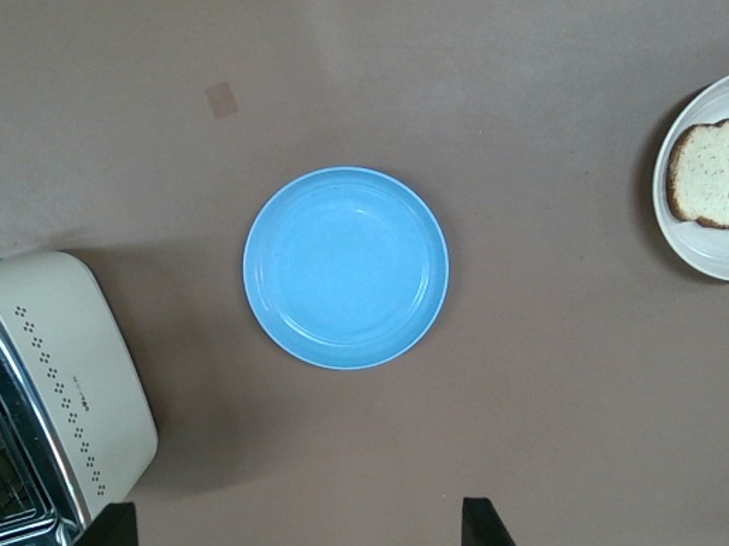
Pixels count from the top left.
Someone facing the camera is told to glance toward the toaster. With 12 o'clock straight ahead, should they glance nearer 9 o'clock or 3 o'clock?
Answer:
3 o'clock
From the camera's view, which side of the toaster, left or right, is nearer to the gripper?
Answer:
Right
